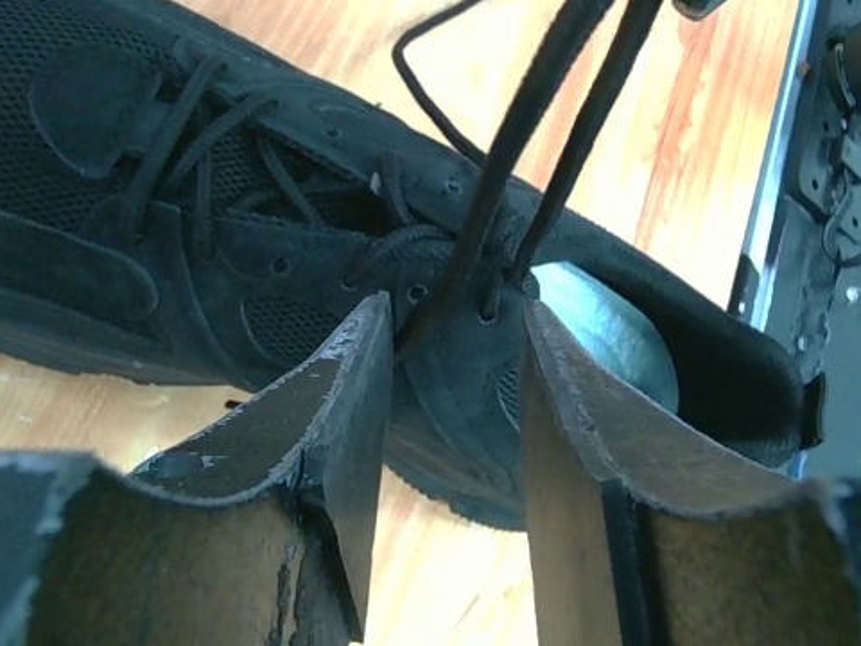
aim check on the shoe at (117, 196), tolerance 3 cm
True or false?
false
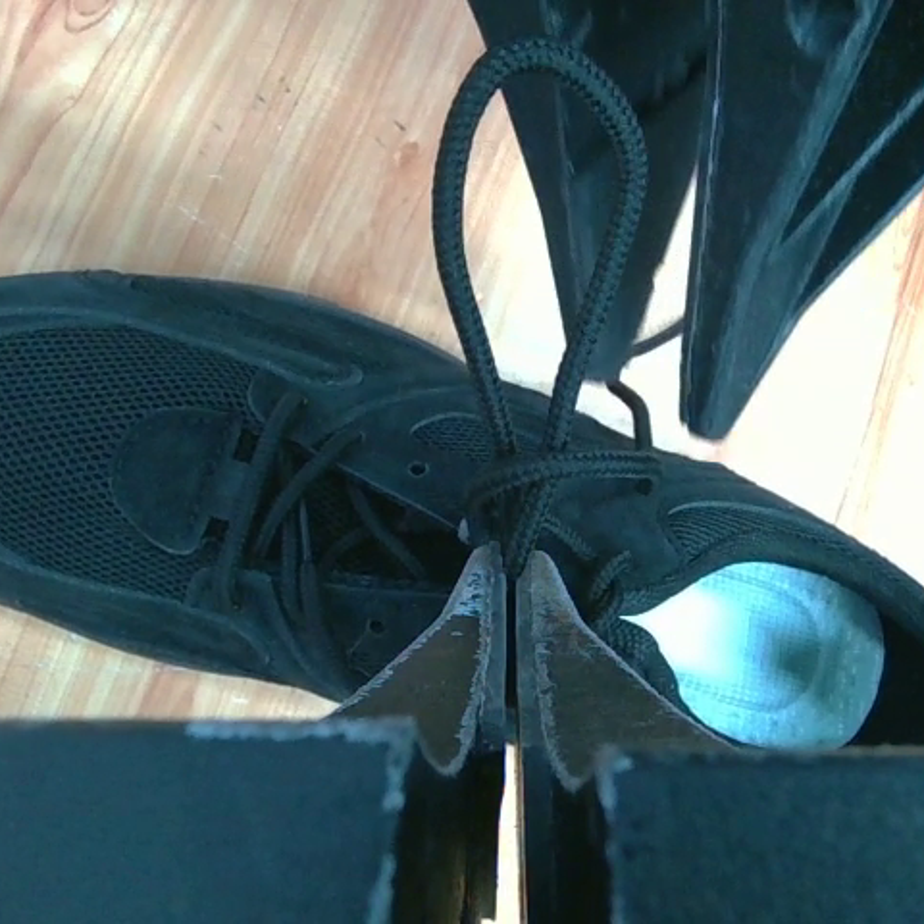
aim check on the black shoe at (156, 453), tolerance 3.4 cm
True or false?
false
